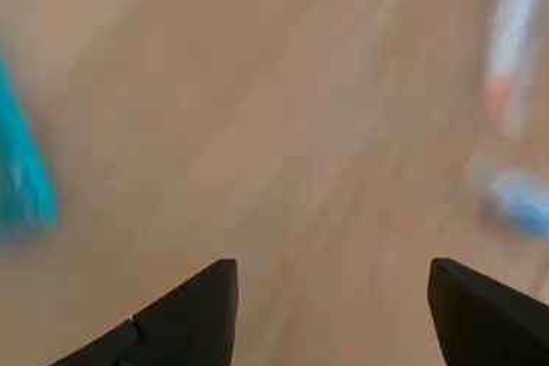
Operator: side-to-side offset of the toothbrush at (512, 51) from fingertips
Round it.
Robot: Right 9 centimetres
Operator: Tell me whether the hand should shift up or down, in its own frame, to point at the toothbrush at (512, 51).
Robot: Up
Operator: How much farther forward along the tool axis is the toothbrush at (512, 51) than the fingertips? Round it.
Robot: Roughly 12 centimetres
